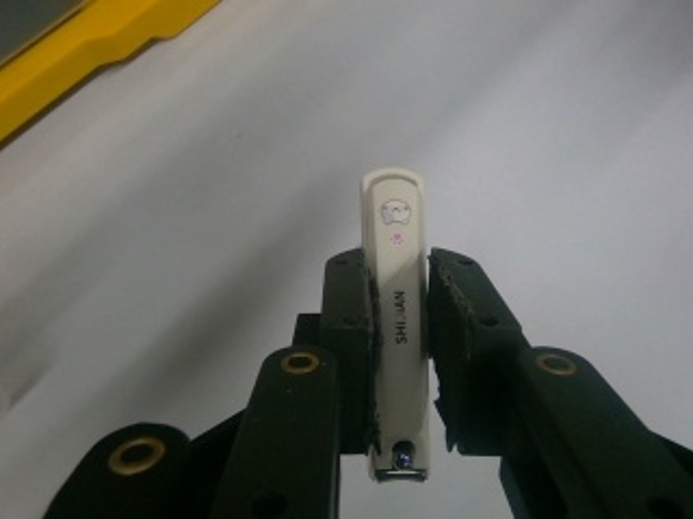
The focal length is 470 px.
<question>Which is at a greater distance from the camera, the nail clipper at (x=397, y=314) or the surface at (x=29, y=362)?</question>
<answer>surface at (x=29, y=362)</answer>
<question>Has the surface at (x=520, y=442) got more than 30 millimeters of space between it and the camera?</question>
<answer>yes</answer>
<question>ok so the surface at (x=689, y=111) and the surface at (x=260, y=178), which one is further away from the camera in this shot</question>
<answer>surface at (x=689, y=111)</answer>
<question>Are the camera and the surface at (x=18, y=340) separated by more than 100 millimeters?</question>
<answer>yes</answer>
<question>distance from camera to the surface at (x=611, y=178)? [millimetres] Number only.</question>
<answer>216</answer>
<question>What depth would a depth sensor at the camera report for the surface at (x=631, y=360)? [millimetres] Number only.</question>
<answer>193</answer>
